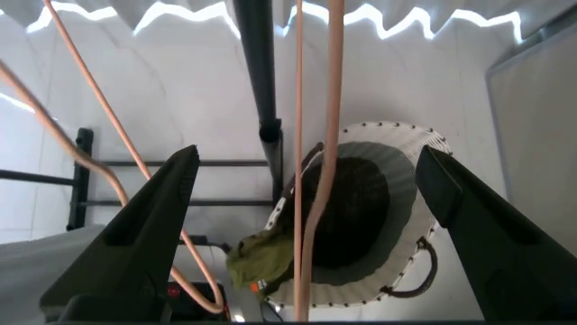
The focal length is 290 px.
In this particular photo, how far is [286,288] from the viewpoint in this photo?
26.05 inches

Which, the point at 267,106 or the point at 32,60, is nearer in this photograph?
the point at 267,106

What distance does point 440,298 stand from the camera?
40.36 inches

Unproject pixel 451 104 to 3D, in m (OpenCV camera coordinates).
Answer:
(0.645, -0.225, 1.129)

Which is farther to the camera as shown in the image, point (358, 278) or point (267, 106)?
point (358, 278)

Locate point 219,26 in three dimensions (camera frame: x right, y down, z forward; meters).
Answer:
(-0.262, -0.535, 1.149)

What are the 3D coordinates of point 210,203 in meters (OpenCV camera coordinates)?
(-0.272, 0.150, 1.051)

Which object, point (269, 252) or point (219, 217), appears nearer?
point (269, 252)

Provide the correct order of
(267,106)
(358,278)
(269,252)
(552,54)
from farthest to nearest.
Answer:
1. (552,54)
2. (358,278)
3. (269,252)
4. (267,106)

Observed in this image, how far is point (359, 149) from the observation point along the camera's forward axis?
83.7cm

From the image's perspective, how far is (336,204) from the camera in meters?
1.028

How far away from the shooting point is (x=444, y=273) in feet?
3.397

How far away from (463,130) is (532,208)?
1.143ft

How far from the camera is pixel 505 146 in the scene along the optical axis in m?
1.089

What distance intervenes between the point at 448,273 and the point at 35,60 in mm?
1753

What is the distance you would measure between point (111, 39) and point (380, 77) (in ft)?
3.494

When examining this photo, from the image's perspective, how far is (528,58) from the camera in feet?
3.326

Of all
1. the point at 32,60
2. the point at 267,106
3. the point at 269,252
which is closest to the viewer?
the point at 267,106

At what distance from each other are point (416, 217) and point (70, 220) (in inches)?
43.79

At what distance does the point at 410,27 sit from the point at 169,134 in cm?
104.0

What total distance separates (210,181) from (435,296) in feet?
2.983

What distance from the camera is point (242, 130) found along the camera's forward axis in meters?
1.100

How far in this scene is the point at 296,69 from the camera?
1.130 metres
